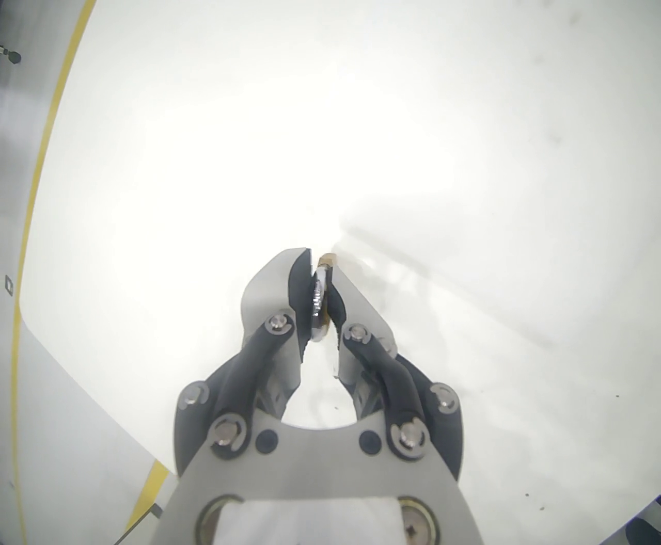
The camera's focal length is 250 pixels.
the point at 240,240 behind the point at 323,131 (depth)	26mm
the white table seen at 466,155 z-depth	138mm
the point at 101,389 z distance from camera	252mm
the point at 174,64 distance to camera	176mm
